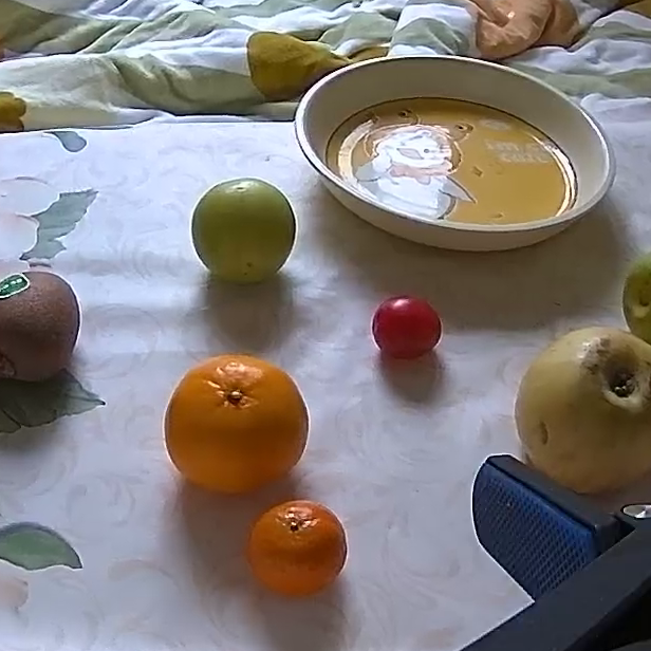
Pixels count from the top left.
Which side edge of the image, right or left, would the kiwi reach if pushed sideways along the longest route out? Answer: right
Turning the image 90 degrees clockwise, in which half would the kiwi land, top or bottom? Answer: top
